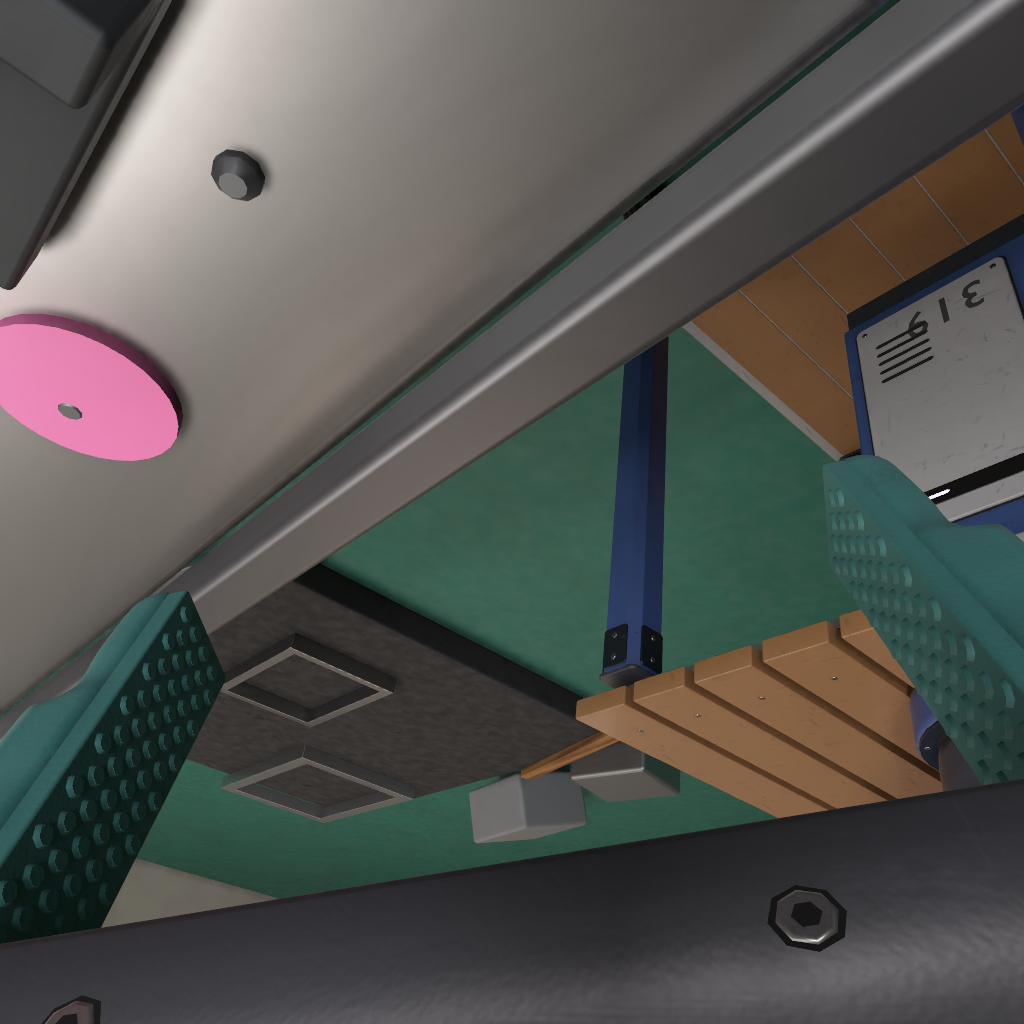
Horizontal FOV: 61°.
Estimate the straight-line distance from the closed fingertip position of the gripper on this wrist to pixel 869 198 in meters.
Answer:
0.223

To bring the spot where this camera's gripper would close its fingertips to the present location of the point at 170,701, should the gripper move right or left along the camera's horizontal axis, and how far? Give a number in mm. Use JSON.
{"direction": "left", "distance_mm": 54}

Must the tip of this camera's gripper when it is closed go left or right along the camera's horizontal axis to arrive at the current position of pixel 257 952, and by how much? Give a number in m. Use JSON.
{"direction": "left", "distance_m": 0.017}

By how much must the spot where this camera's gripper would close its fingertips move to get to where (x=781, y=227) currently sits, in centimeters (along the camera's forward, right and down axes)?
(15.6, 9.7, -11.3)

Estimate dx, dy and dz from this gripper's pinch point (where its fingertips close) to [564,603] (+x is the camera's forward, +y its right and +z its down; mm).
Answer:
(2183, 143, 236)

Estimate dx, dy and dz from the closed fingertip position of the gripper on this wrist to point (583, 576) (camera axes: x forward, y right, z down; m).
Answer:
(2.060, 0.184, 0.154)

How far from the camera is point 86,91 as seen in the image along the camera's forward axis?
0.245 meters

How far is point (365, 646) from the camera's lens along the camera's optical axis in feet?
8.184

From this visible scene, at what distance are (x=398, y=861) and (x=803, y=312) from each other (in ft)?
14.585

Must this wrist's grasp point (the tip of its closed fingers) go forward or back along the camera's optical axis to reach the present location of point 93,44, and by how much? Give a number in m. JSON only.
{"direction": "forward", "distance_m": 0.080}

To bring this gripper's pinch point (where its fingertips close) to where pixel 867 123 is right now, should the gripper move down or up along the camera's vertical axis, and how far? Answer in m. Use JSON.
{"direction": "up", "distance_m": 0.135}

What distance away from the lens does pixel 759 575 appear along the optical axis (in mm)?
2109

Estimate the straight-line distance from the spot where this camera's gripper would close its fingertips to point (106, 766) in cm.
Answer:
6.8

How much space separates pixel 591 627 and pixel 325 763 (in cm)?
139.9

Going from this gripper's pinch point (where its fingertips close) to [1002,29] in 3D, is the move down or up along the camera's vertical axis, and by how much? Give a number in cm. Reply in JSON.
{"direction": "up", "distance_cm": 15.0}

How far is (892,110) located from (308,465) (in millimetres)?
370

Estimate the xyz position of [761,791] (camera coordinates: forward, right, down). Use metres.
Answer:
(0.937, 0.270, 0.303)

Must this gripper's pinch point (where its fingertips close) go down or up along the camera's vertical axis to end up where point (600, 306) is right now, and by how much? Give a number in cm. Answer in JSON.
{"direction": "up", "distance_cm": 9.4}

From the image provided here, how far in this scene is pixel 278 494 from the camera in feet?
6.830

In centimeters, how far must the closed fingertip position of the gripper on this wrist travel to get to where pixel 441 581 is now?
218.4
